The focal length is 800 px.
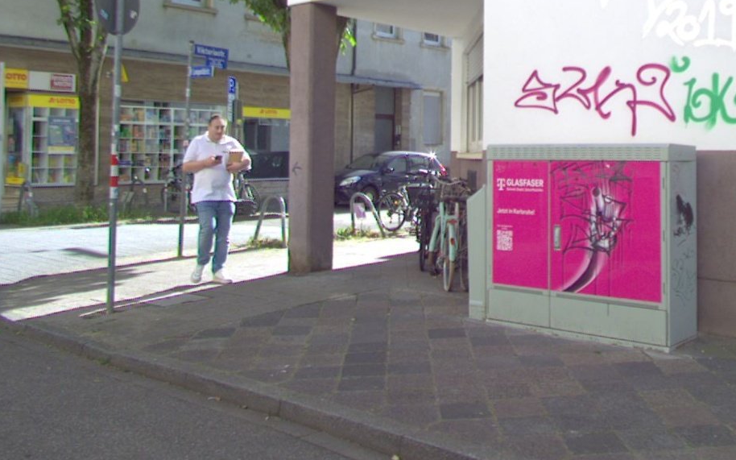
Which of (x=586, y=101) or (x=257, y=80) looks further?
(x=257, y=80)

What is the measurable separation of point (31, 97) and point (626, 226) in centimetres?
1705

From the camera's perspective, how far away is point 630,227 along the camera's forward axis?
5767 mm

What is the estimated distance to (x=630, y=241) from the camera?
5.78 m

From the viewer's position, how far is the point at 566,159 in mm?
6155

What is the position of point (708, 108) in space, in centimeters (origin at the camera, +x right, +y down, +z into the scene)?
(264, -90, 586)

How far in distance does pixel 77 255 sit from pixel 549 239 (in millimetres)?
8571

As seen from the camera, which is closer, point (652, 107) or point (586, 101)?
point (652, 107)

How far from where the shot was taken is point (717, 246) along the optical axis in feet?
19.4

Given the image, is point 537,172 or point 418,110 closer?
point 537,172

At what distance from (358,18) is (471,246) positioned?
3.61m

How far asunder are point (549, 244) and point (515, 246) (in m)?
0.31

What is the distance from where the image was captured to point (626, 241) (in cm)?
582

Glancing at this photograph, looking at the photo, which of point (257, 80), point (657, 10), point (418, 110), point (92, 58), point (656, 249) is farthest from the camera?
point (418, 110)

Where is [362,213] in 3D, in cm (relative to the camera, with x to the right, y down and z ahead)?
(-5, -28, 1404)

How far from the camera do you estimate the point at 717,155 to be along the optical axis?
5841 mm

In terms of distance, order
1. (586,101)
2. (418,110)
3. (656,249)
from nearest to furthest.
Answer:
(656,249), (586,101), (418,110)

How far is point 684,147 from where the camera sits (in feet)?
19.2

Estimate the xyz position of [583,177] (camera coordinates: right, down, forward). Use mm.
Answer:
(1666, -380, 6045)

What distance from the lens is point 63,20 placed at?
19967 mm

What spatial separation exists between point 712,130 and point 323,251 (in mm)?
5011

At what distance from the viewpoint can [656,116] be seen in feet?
20.3

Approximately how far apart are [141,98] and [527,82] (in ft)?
52.8
